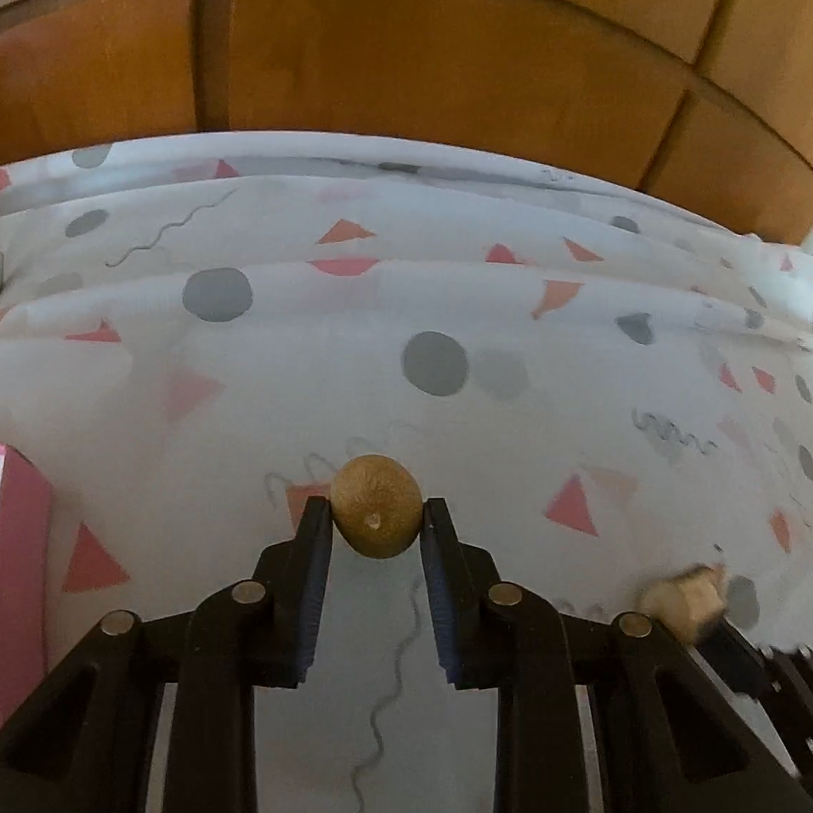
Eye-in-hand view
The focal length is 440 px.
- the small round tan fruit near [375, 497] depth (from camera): 11 cm.
